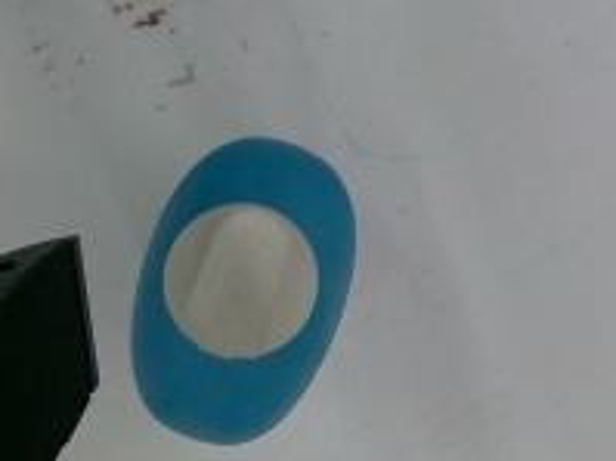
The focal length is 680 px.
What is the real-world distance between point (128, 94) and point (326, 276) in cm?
21.1

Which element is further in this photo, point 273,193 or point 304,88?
point 304,88

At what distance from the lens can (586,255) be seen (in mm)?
339

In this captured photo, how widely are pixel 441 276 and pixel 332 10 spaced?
144mm

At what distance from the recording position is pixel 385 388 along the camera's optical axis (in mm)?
335

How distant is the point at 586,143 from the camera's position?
1.113 feet

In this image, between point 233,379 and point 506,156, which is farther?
point 506,156

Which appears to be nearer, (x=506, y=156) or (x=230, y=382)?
(x=230, y=382)

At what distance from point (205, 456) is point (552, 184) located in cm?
22.0

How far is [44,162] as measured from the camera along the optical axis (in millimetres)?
329

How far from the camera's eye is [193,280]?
0.136 metres

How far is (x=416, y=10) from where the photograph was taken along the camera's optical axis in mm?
336

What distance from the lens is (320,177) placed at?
169 mm

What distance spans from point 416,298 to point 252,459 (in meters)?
0.113

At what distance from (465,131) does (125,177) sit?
17.0cm

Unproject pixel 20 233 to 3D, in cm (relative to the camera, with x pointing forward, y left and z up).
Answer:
(32.9, 13.8, -0.1)

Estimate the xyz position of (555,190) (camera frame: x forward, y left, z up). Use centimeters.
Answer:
(33.9, -12.7, 2.1)

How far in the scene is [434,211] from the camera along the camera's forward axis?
336 mm

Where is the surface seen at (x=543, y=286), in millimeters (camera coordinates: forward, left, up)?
(338, -120, -28)

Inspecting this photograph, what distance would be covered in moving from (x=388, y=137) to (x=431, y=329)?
98 millimetres

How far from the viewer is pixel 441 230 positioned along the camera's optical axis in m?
0.336
